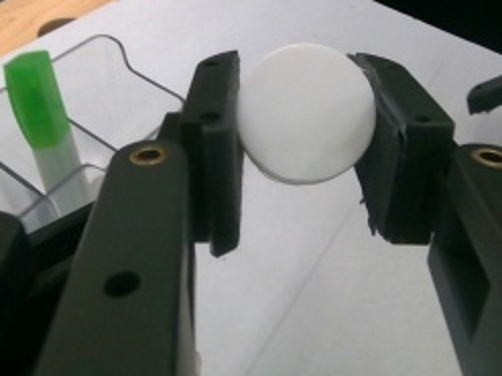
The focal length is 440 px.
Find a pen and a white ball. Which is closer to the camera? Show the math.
Pen: at (31, 78), depth ≈ 18.7 cm
White ball: at (305, 108), depth ≈ 9.8 cm
Compare the depths: 9.8 < 18.7
Answer: white ball
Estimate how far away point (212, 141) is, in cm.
8.2
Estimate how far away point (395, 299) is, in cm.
25.9
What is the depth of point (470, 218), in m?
0.071
